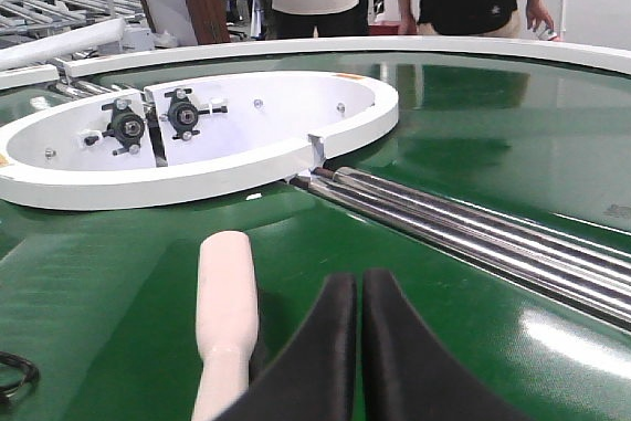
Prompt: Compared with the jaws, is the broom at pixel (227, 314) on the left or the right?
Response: left

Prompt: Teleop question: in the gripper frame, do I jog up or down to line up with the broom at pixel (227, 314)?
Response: down

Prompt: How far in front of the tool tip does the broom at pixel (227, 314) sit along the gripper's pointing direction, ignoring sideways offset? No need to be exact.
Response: about 17 cm

